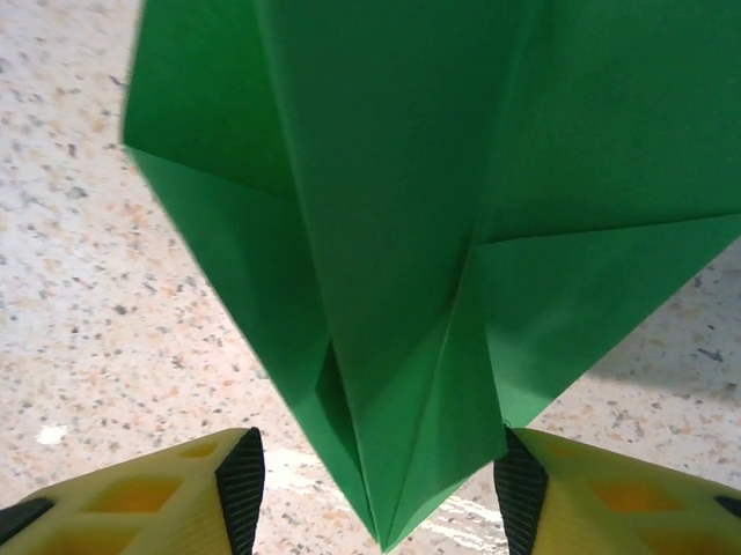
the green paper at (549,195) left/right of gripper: right
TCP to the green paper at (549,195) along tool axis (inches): 0.9
